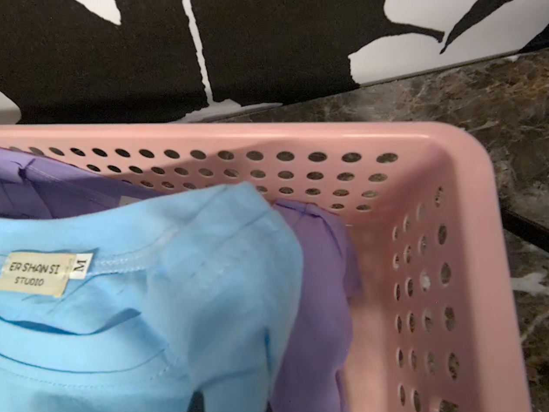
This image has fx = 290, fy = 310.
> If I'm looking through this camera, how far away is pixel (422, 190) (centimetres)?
approximately 14.0 centimetres
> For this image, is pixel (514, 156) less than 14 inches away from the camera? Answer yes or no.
yes
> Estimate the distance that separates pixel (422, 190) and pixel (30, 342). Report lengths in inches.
approximately 7.1 inches
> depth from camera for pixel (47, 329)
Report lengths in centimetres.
approximately 11.0 centimetres
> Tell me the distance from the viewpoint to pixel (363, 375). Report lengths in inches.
approximately 6.3 inches
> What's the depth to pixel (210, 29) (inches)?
approximately 7.3 inches
